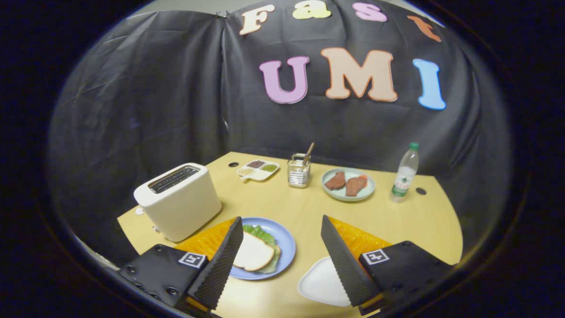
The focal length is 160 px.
1. So how far is point <183, 140> from point <370, 133> (centimetres)? Return JSON.
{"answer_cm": 101.7}
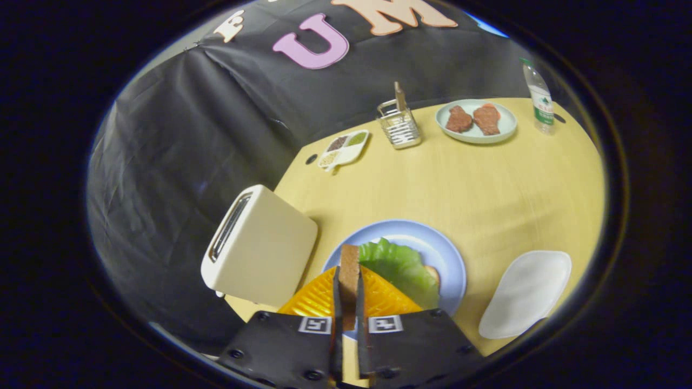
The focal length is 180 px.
2. So how far is point <379, 329> from point <443, 206> (centimetres)? Return JSON.
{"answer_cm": 24.4}
